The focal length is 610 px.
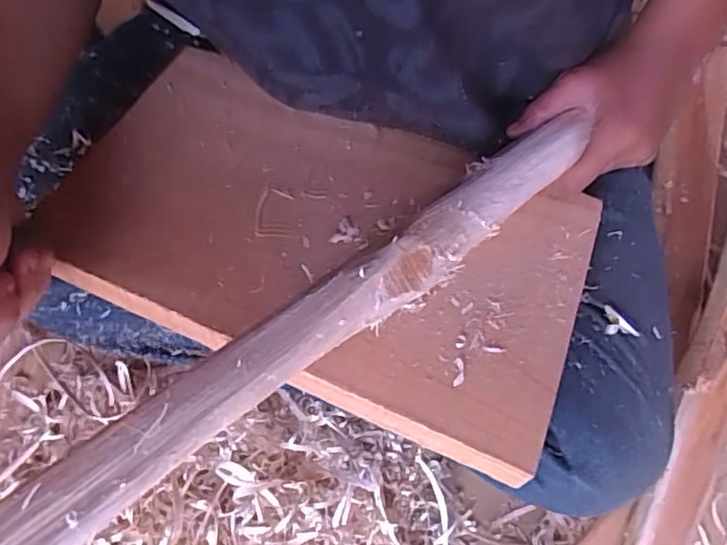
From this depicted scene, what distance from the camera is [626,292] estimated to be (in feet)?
1.39

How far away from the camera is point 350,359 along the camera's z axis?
1.139 ft

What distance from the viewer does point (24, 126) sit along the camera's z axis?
1.133 feet

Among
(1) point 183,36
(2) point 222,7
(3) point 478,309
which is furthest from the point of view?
(1) point 183,36

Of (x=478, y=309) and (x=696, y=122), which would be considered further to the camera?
(x=696, y=122)

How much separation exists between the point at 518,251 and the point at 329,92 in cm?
15.7

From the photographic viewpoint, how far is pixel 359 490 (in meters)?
0.56

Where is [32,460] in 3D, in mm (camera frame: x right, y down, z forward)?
(-301, 171, 556)

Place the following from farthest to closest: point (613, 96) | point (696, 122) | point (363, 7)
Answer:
point (696, 122)
point (613, 96)
point (363, 7)

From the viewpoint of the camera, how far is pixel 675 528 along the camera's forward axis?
0.46m

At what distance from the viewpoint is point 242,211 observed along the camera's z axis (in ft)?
1.28

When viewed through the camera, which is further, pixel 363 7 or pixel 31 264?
pixel 31 264

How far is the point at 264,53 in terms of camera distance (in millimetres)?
355

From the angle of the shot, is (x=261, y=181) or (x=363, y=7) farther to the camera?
(x=261, y=181)

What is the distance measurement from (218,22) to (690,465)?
0.46m

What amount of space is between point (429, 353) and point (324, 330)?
0.09 meters

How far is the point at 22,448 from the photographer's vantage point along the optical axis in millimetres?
551

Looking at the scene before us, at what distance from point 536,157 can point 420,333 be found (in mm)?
134

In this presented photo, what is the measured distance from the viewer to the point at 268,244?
0.38m

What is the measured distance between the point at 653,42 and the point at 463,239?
0.631 ft

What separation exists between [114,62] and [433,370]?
0.34 m

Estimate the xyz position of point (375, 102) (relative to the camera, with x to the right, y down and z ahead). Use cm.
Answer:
(0.7, -10.6, 38.3)

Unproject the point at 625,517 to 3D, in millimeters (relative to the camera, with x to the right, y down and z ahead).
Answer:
(208, 194, 489)
